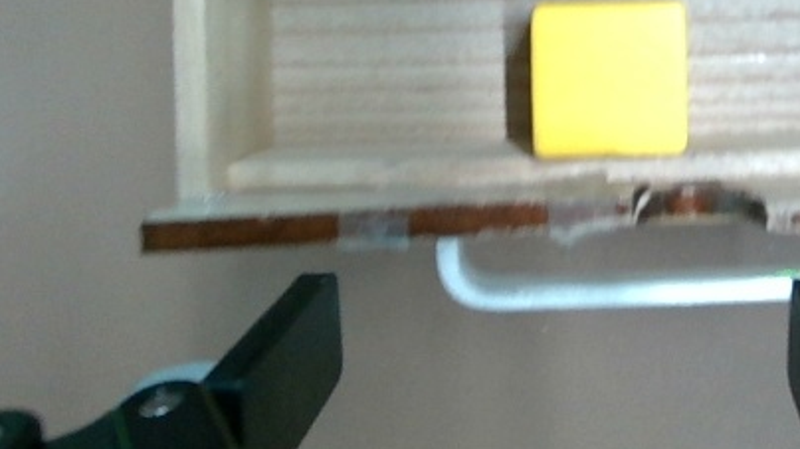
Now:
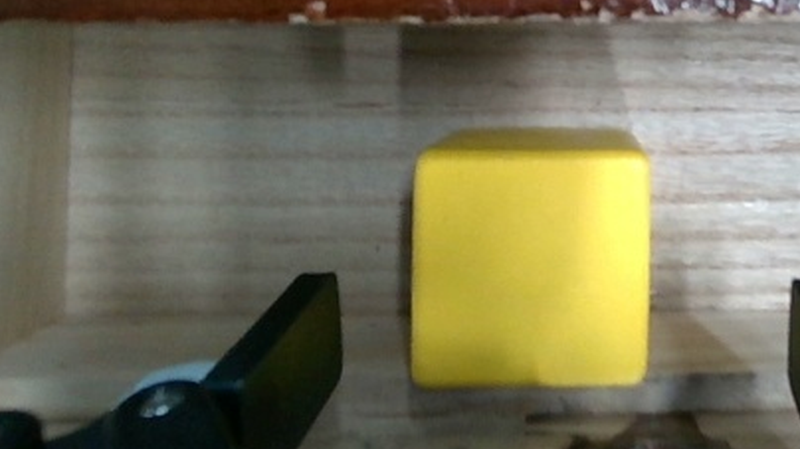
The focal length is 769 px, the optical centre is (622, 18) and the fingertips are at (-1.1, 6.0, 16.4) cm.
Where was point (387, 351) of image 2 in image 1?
[506, 153]
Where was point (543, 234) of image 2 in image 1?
[616, 57]
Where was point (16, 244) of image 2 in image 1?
[250, 88]
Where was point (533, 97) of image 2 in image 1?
out of view
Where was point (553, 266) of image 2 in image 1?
[624, 77]
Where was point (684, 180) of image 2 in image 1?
[706, 41]
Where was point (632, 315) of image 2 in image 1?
[677, 110]
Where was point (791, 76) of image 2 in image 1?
out of view
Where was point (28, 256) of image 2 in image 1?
[256, 96]
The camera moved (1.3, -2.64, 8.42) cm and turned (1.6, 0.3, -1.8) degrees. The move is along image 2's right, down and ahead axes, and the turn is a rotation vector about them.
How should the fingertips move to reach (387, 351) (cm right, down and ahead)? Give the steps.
In image 1: (506, 153)
Lens distortion: small
Without the rotation = (506, 153) rotated by (-1.6, -0.3, 1.8) degrees = (497, 172)
Shift in y = 172 - 351 = -179 px
Pixels from centre = 172 - 18 = 154 px
Depth = (focal length × move down - pixels from centre × move ahead) / shift = (769 × (-2.64) - 154 × 8.42) / (-179) = (-2030.16 - 1296.68) / (-179) = -3326.84 / (-179) = 18.6 cm
Right of the camera = (x - centre x) × depth / focal length = (387 - 622) × 18.6 / 769 = -5.7 cm
Down from the camera = (y - centre y) × depth / focal length = (351 - 18) × 18.6 / 769 = 8.1 cm
Offset = (right, down, depth) - fingertips = (-5.7, 8.1, 18.6) - (-1.1, 6.0, 16.4) = (-4.6, 2.1, 2.2) cm
Between the fingers? no
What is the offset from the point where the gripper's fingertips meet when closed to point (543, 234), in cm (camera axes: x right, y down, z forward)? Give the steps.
In image 1: (616, 57)
Lens distortion: small
Without the rotation = (616, 57) rotated by (-1.6, -0.3, 1.8) degrees = (610, 78)
Shift in y = 78 - 234 = -156 px
Pixels from centre = 78 - 18 = 60 px
Depth = (focal length × move down - pixels from centre × move ahead) / shift = (769 × (-2.64) - 60 × 8.42) / (-156) = (-2030.16 - 505.2) / (-156) = -2535.36 / (-156) = 16.3 cm
Right of the camera = (x - centre x) × depth / focal length = (543 - 622) × 16.3 / 769 = -1.7 cm
Down from the camera = (y - centre y) × depth / focal length = (234 - 18) × 16.3 / 769 = 4.6 cm
Offset = (right, down, depth) - fingertips = (-1.7, 4.6, 16.3) - (-1.1, 6.0, 16.4) = (-0.6, -1.4, -0.1) cm
Between the fingers? maybe
